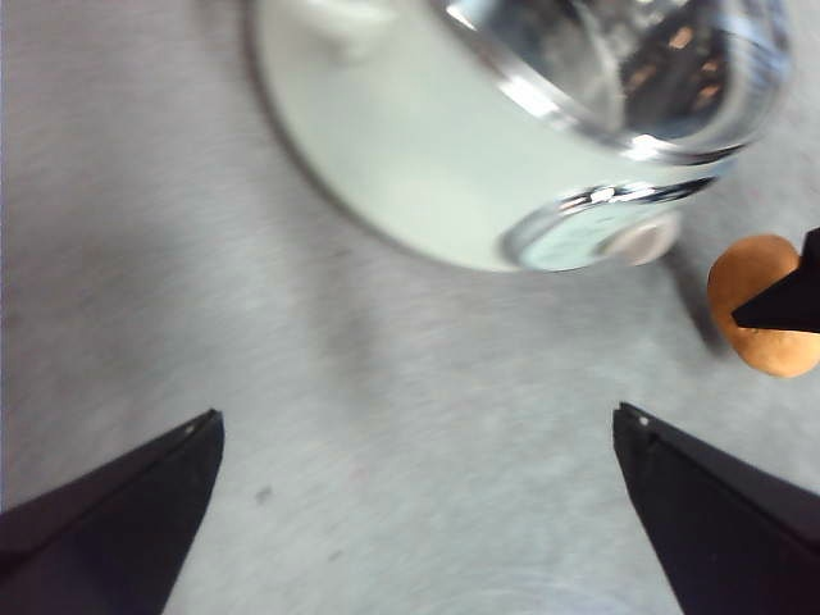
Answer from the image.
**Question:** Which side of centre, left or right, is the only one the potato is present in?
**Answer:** right

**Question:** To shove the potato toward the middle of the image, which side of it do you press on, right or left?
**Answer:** right

